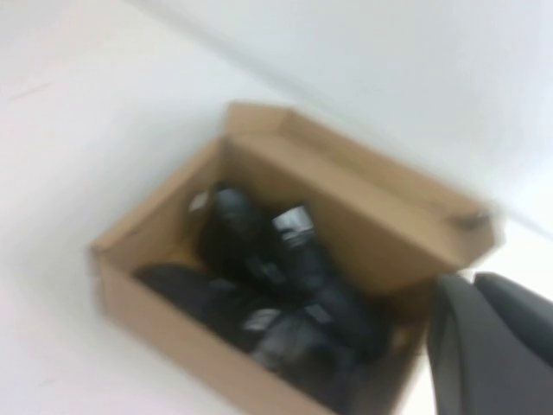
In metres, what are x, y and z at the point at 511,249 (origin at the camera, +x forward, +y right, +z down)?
(0.744, 0.345, 0.051)

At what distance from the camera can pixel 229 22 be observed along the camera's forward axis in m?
0.913

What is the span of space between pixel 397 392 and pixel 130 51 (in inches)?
29.11

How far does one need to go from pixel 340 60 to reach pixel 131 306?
1.640 feet

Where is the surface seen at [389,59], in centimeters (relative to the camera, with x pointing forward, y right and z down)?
(75.0, 17.2, -22.1)

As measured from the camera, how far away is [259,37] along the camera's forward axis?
0.885 metres

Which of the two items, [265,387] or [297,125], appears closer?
[265,387]

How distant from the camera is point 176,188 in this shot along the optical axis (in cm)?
57.2

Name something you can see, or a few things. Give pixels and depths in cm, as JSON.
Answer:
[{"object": "box", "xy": [165, 312], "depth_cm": 48.0}]

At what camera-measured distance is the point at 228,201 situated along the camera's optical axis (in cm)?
59.5

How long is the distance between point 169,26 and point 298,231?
23.89 inches

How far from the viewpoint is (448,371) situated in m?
0.105

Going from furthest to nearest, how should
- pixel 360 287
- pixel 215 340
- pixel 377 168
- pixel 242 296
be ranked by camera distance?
pixel 377 168 → pixel 360 287 → pixel 242 296 → pixel 215 340

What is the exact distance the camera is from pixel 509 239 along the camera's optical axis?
2.478ft

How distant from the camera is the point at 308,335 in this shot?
1.595 feet

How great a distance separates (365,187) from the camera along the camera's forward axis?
0.714 m

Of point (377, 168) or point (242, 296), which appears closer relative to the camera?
point (242, 296)

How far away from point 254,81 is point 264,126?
23.3 centimetres
